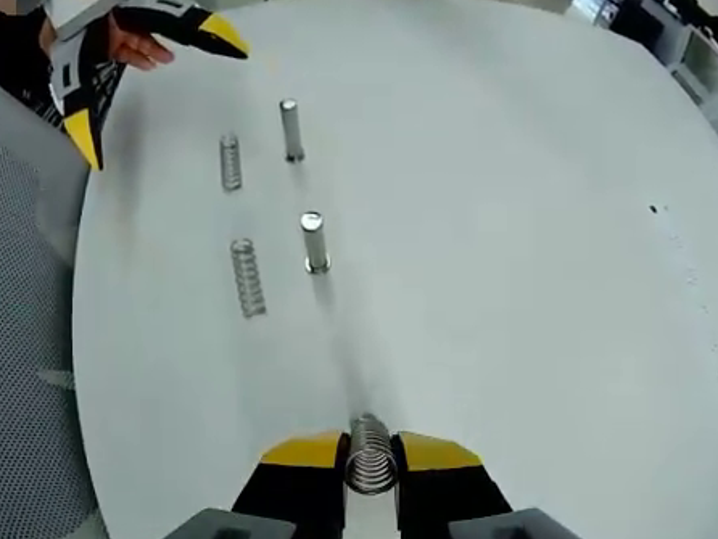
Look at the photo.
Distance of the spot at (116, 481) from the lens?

152 millimeters

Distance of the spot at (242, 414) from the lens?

186 millimeters

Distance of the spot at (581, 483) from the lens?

173 millimeters

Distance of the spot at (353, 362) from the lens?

206 millimeters

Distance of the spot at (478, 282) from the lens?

240 millimeters

